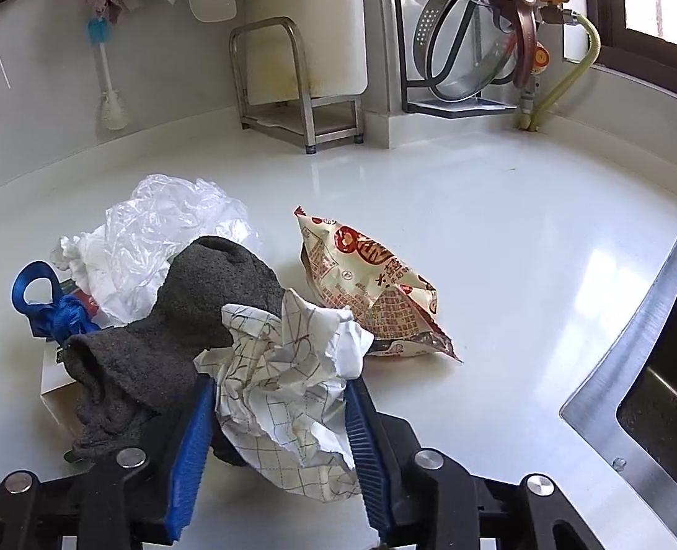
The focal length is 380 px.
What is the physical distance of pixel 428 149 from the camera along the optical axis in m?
0.445

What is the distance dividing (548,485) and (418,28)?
42.7cm

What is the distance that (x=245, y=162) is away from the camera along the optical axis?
432 millimetres

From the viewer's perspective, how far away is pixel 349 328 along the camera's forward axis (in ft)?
0.353

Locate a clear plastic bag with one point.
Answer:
(165, 230)

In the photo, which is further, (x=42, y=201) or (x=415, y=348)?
(x=42, y=201)

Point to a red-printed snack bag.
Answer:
[370,292]

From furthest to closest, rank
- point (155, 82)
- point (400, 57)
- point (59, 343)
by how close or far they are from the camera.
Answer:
point (155, 82) > point (400, 57) > point (59, 343)

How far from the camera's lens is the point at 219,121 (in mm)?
566

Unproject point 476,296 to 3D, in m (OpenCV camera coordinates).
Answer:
(0.082, 0.011, 0.215)

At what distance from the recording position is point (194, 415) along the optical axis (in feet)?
0.291

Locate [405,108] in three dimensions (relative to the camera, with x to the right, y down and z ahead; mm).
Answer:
(87, -203, 435)

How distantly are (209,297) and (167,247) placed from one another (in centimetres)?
4.5

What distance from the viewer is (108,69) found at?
0.428 meters

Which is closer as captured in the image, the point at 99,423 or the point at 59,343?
the point at 99,423

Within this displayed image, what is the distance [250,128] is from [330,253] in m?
0.445

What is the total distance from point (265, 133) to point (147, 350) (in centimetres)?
46.4

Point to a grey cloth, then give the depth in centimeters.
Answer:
(209, 304), 15.5 centimeters

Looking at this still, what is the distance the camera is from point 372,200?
0.323 m

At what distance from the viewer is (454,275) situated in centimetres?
23.3
